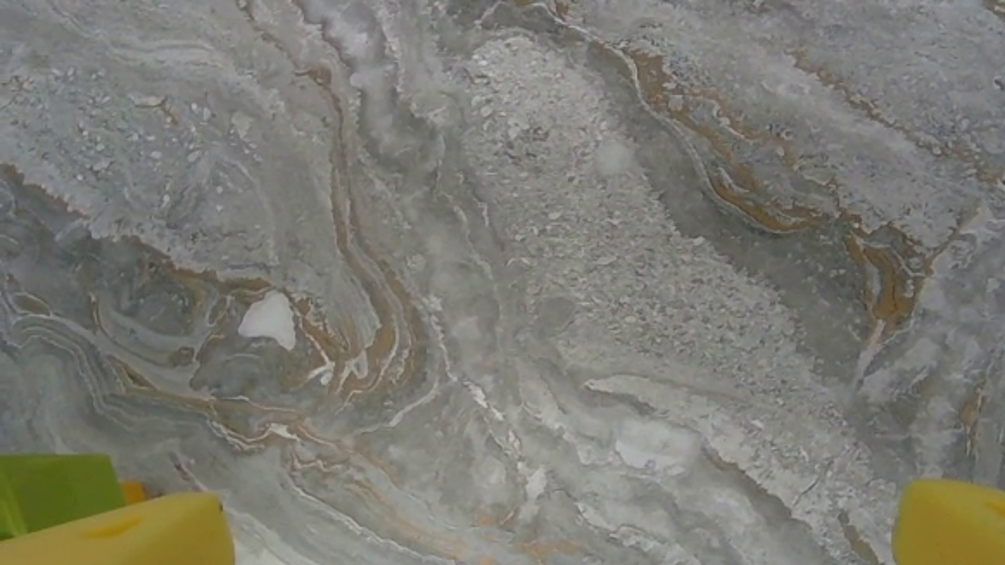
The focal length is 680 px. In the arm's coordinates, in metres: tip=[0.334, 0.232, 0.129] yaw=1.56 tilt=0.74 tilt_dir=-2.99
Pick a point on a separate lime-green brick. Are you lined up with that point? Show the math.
Separate lime-green brick: pixel (47, 491)
Where the gripper would land if it went straight down: (617, 489)
Error right in the picture ~ -0.127 m
Error up in the picture ~ 0.004 m
Picture right, in the arm's axes = (cos(yaw), sin(yaw)) = (cos(1.56), sin(1.56)) = (0.011, 1.000)
Picture up, in the arm's axes = (-sin(yaw), cos(yaw)) = (-1.000, 0.011)
Move = error right * picture right + error up * picture up = -0.127 * (0.011, 1.000) + 0.004 * (-1.000, 0.011) = (-0.005, -0.127) m
Target = tip + move = (0.334, 0.232) + (-0.005, -0.127) = (0.329, 0.105) m
Distance to move = sqrt((-0.005)**2 + (-0.127)**2) = 0.127 m
Lined up (within 0.02 m)? 0.127 >= 0.02, so no
